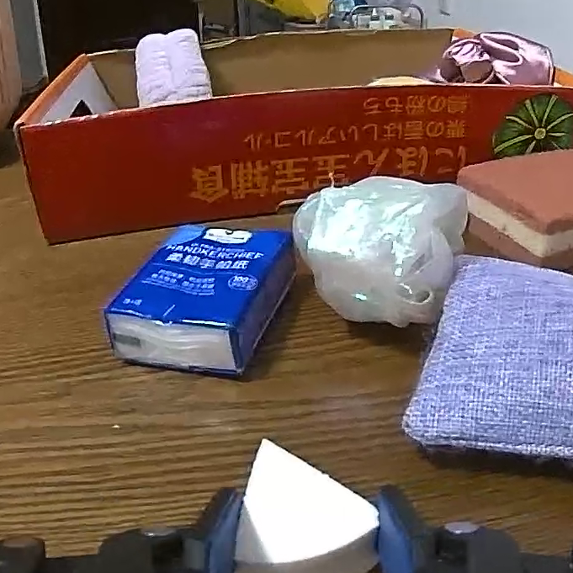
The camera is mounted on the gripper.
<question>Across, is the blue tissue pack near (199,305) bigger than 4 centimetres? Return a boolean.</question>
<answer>true</answer>
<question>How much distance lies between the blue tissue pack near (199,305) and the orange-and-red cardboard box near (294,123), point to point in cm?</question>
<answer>13.5</answer>
